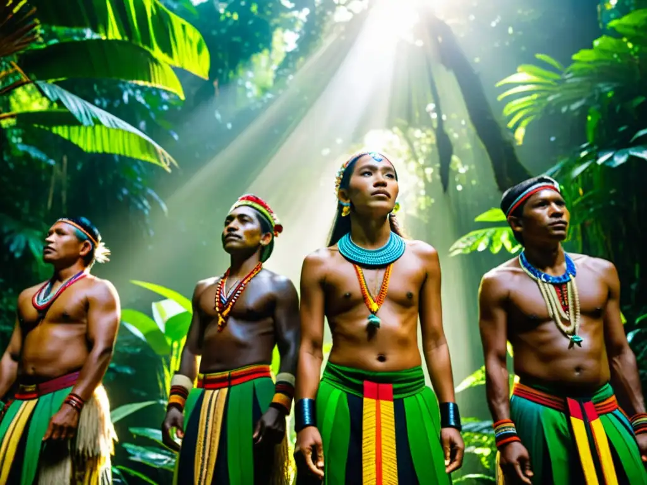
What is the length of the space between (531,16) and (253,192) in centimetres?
941

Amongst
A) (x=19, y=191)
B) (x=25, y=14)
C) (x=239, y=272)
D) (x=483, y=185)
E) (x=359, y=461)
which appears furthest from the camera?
(x=483, y=185)

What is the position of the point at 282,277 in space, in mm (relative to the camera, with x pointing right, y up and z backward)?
(-232, -196, -3219)

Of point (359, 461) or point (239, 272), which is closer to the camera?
point (359, 461)

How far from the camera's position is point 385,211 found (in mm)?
2625

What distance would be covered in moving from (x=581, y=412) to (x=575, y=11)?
9437mm

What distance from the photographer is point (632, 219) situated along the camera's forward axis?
18.1ft

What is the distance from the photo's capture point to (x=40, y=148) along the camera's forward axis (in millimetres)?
9508

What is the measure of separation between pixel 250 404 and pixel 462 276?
10.5 meters

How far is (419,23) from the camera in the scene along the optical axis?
26.4 ft

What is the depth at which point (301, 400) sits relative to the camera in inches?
93.5

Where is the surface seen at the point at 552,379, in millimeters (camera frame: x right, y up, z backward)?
(1021, -613, -2562)

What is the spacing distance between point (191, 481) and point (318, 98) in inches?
614

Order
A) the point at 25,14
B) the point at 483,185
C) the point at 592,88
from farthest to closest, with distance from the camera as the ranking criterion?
the point at 483,185 > the point at 592,88 > the point at 25,14

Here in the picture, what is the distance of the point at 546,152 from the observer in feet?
33.5

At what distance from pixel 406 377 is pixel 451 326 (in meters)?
12.5

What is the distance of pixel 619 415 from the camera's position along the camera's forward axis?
257cm

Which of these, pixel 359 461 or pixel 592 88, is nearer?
pixel 359 461

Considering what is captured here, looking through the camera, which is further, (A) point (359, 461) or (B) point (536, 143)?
(B) point (536, 143)

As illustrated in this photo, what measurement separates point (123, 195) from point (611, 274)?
9382mm

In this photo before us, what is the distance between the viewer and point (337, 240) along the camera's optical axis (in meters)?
2.93

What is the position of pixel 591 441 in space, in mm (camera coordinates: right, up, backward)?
(1151, -858, -2473)

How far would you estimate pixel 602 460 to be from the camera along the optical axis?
244cm
